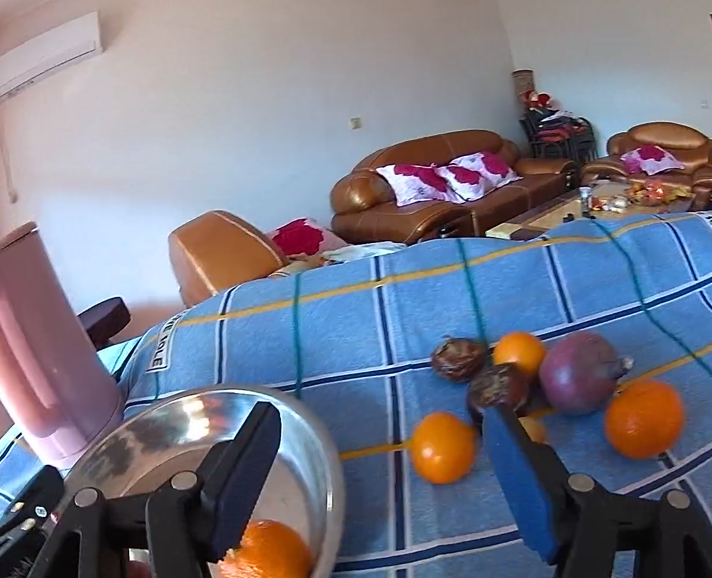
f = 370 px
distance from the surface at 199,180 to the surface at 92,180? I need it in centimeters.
74.3cm
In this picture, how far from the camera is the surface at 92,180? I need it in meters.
1.766m
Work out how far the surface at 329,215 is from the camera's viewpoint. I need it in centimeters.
272.0cm
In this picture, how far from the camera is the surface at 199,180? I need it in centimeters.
216.8cm
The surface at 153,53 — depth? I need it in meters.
1.773m
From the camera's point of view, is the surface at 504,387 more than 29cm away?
nope
